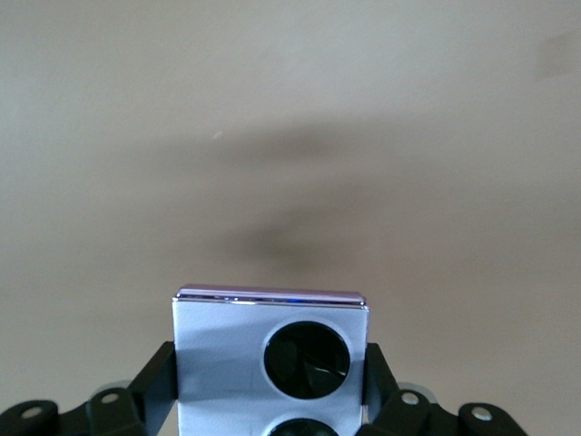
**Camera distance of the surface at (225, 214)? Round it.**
33 centimetres.

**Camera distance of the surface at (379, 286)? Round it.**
35 centimetres.

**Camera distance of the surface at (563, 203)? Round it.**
31 centimetres.

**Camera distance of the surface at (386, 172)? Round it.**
31 centimetres.

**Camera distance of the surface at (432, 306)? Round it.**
35 centimetres.

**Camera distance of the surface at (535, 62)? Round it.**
27 centimetres.

